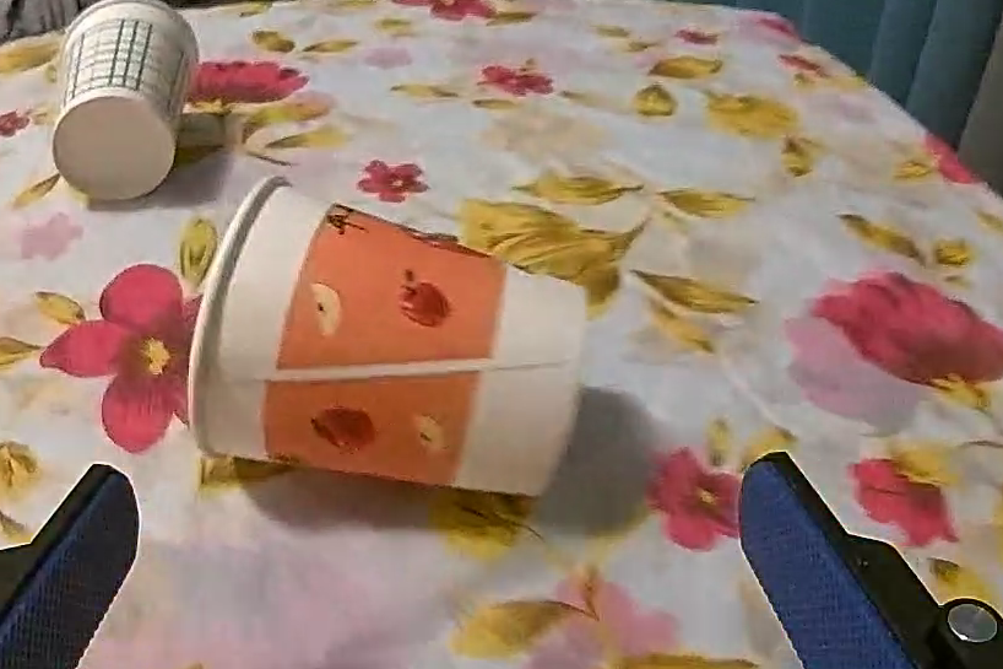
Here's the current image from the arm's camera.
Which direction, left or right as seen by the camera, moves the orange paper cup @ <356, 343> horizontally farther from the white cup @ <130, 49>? right
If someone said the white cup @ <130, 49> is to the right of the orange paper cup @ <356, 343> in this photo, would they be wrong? yes
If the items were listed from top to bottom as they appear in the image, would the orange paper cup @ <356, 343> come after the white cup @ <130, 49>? yes
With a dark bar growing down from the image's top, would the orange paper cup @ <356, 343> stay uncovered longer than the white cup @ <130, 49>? yes
